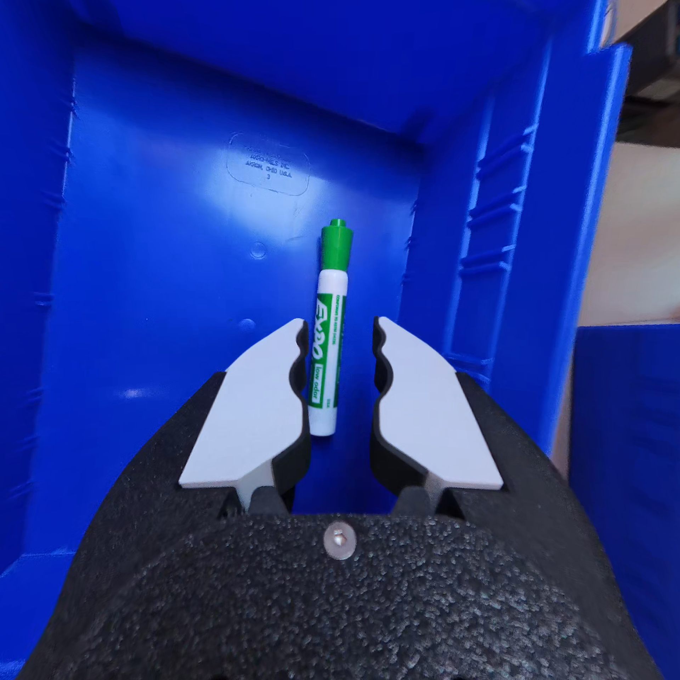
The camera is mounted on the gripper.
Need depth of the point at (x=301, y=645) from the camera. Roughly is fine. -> 4 centimetres
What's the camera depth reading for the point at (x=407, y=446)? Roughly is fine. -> 7 centimetres
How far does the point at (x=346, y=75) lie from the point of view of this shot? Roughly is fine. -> 14 centimetres
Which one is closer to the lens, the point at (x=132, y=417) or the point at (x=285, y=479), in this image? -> the point at (x=285, y=479)
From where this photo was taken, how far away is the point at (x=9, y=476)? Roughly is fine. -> 13 centimetres
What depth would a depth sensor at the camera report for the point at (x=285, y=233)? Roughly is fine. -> 17 centimetres
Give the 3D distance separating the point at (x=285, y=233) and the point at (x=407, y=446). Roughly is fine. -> 14 centimetres
